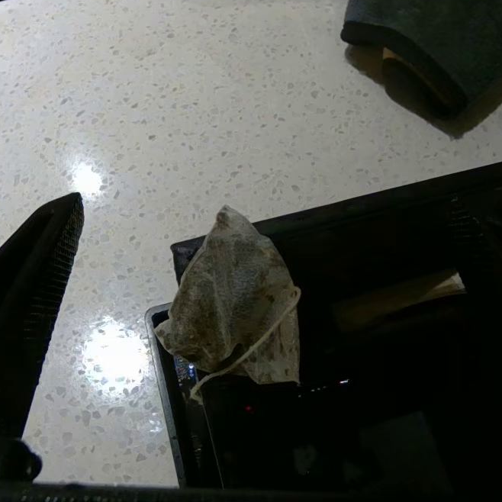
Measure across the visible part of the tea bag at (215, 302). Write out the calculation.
Real size ≈ 3.4 cm
Opposite edges: (169, 311), (296, 288)
Apparent size = √((296 − 169)² + (311 − 288)²) = 129 px
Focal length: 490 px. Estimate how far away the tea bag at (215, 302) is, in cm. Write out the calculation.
Depth = focal length × real size ÷ apparent size = 490 × 3.4 ÷ 129 = 12.9 cm
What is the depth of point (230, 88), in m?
0.286
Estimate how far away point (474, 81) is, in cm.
24.6
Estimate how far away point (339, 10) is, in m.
0.311
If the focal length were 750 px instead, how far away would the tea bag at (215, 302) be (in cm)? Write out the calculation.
Depth = focal length × real size ÷ apparent size = 750 × 3.4 ÷ 129 = 19.8 cm
